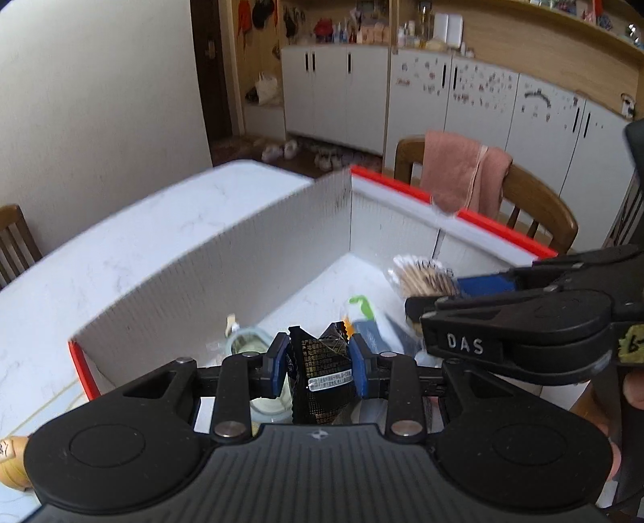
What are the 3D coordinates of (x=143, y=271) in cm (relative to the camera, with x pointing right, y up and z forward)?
(-22.4, -0.4, 33.9)

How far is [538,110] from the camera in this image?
1117 mm

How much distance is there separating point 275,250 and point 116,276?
0.243 m

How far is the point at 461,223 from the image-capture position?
0.225 meters

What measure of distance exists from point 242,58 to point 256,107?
0.569 meters

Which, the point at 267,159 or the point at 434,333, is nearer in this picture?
the point at 434,333

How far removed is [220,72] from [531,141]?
2735mm

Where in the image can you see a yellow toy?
[10,463]

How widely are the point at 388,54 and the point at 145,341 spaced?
2011 millimetres

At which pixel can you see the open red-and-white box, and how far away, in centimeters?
(226,258), 21.5 centimeters

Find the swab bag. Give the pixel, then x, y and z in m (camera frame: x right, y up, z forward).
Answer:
(423, 276), at (0.072, -0.006, 0.201)

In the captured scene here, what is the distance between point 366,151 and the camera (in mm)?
2091

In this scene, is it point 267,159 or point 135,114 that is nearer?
point 135,114

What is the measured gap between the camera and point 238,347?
20.7 centimetres

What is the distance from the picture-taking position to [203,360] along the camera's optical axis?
0.235m

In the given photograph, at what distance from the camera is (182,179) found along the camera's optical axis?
118.3 centimetres

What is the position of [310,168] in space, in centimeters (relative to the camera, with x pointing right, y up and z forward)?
(-7.0, 78.4, 229.9)

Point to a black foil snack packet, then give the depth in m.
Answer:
(322, 378), 0.121 m

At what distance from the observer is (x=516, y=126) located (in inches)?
49.62

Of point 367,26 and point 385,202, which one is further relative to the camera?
point 367,26

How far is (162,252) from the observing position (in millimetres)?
365
